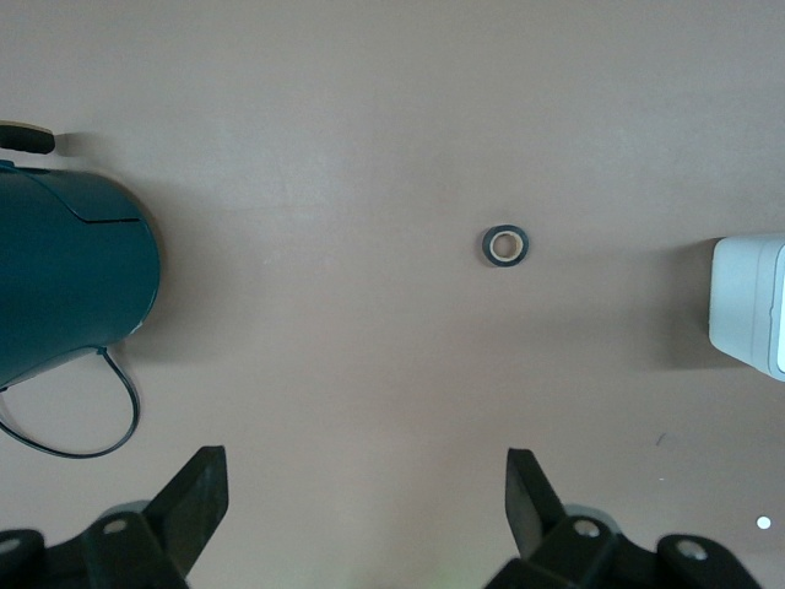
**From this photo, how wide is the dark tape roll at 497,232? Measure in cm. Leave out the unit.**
5.6

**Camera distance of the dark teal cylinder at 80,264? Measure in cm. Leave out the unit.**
47.7

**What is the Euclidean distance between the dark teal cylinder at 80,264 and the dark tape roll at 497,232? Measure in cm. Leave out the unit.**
46.1

